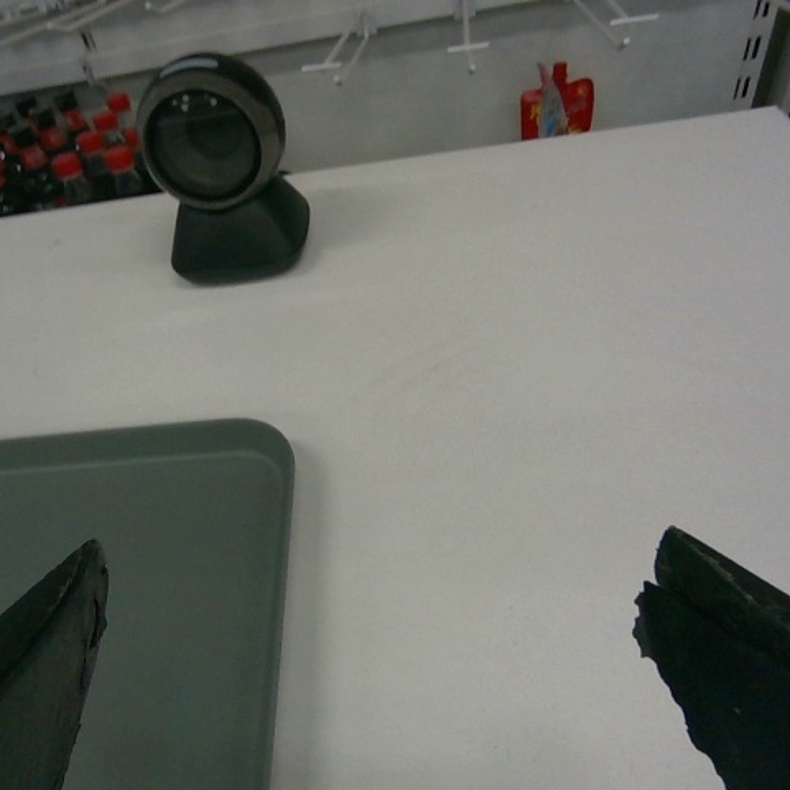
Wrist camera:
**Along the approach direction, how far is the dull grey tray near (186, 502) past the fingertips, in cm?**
17.0 cm

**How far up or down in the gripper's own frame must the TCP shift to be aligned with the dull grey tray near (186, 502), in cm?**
down by 12.5 cm

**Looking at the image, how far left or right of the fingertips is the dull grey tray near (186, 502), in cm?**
left by 7.1 cm

